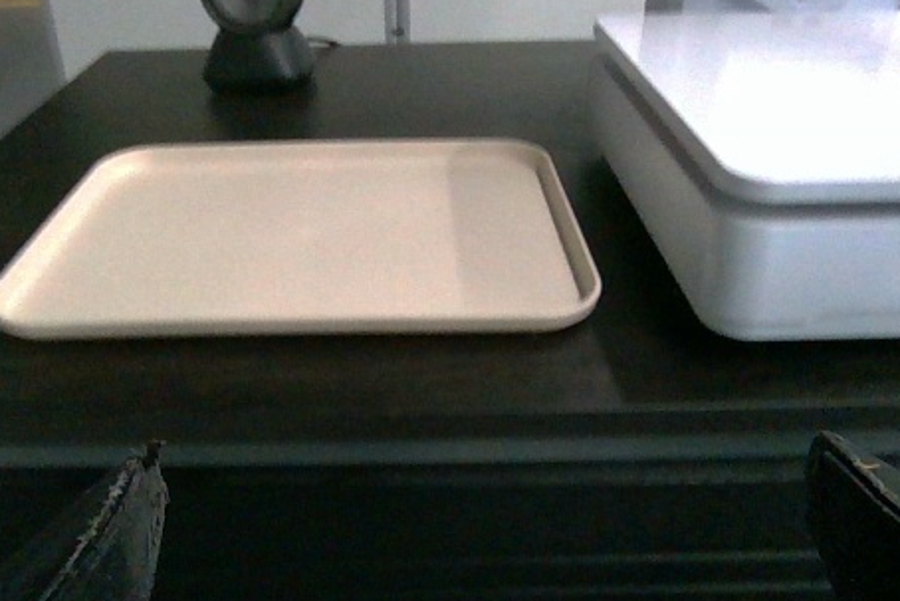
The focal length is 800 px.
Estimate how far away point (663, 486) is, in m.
0.339
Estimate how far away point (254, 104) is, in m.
0.677
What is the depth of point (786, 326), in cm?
33.6
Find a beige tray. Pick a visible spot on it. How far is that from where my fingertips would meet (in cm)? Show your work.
Where the fingertips would meet: pixel (478, 462), depth ≈ 10.0 cm
Beige tray: pixel (300, 235), depth ≈ 46.7 cm
Forward = object depth - fingertip depth = 46.7 - 10.0 = 36.7 cm
Right of the fingertips ≈ -7.2 cm
Down from the fingertips ≈ -5.0 cm
Distance = √(forward² + right² + down²) = √(36.7² + (-7.2)² + (-5.0)²) = 37.7 cm
